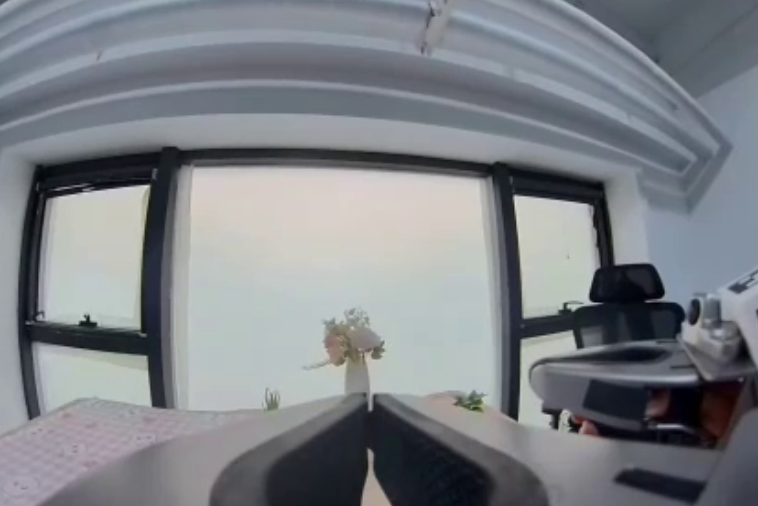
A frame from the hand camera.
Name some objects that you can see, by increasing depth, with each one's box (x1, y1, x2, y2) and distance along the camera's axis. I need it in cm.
1. small green plant: [454, 390, 485, 412]; 67.9 cm
2. flower vase: [344, 359, 370, 396]; 75.6 cm

